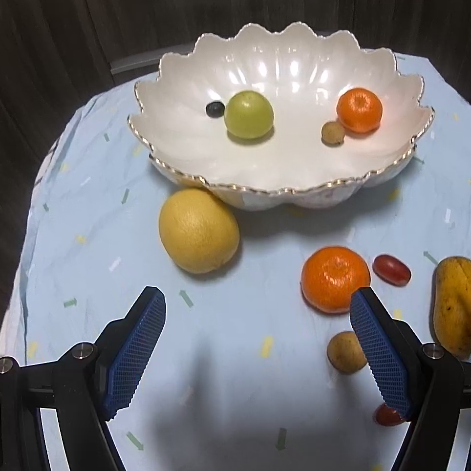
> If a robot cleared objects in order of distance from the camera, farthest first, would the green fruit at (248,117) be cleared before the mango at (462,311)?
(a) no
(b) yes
b
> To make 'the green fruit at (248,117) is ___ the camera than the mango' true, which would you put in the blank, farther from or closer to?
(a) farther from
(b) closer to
a
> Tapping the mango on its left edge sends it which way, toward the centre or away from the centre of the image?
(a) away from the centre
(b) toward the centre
a
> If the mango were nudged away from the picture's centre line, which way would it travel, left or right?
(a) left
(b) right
b
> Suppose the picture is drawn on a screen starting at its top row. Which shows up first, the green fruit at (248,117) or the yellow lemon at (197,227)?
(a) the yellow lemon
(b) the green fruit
b
